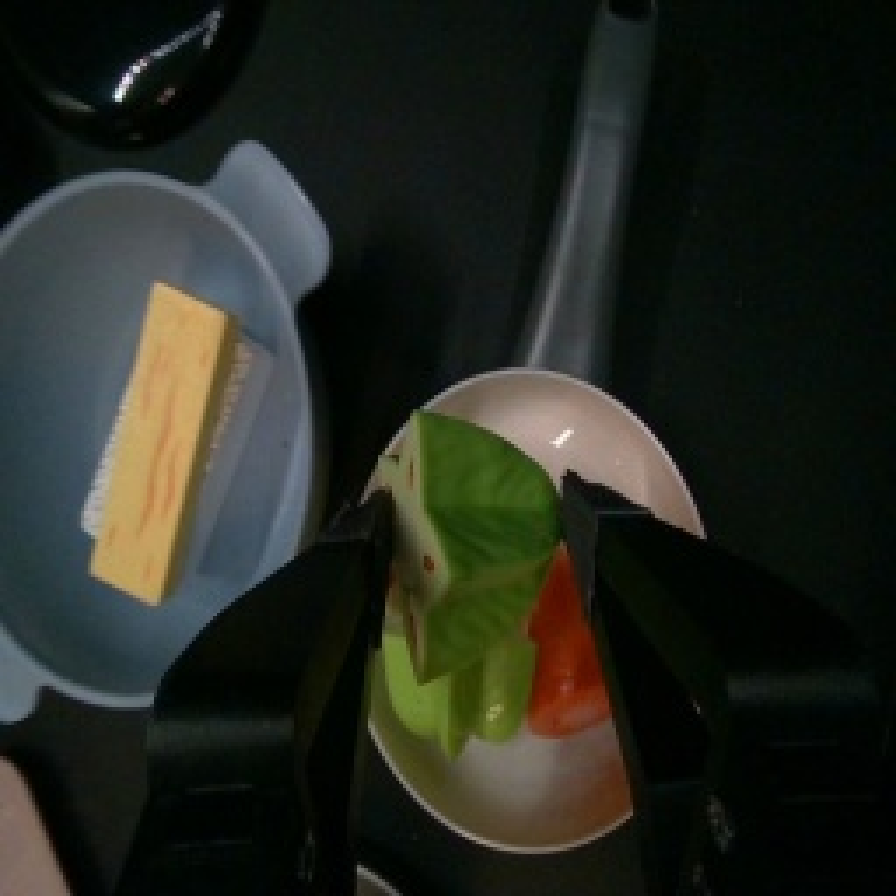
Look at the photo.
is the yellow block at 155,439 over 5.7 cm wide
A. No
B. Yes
A
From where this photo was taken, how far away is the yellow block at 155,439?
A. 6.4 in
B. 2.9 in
A
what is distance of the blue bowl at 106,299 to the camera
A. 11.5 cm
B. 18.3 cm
B
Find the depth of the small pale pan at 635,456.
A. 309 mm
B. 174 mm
B
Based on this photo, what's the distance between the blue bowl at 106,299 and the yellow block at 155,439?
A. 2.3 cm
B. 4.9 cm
B
